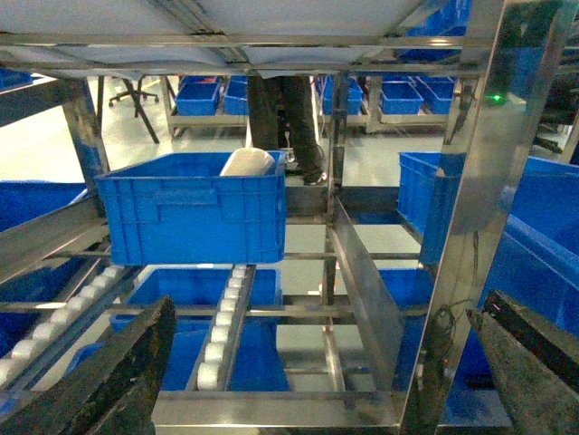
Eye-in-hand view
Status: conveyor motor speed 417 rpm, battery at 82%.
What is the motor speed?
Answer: The conveyor motor speed is 417 rpm.
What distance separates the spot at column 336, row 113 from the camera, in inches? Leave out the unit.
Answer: 37.1
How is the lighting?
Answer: The scene is brightly lit, with reflections on the shiny metal.
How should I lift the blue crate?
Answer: Grip both ends and keep it level.
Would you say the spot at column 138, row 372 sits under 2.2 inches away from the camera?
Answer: no
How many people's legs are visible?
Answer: One person's legs are visible behind the rack.
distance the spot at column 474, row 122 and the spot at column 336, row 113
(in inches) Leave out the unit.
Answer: 30.1
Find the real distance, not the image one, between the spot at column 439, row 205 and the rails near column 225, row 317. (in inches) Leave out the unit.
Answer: 14.4
